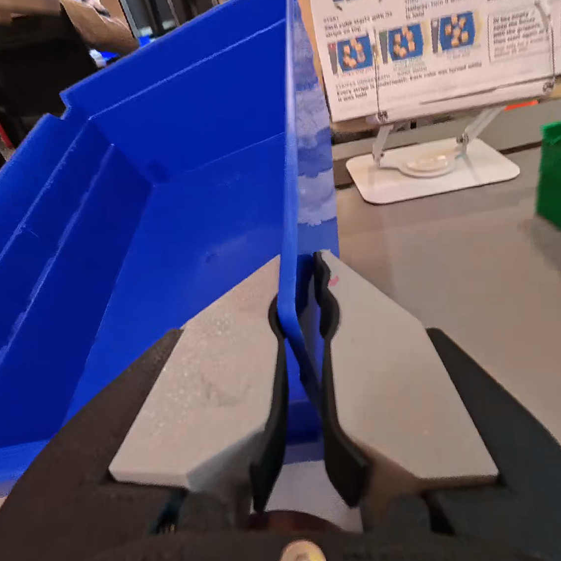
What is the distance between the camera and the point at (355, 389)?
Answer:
~8 centimeters.
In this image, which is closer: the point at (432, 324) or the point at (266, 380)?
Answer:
The point at (266, 380).
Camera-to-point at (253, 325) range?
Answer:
~10 centimeters.
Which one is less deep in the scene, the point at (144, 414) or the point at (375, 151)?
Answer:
The point at (144, 414).
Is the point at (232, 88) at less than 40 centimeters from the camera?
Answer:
Yes.
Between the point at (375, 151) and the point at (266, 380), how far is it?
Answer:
~58 centimeters.
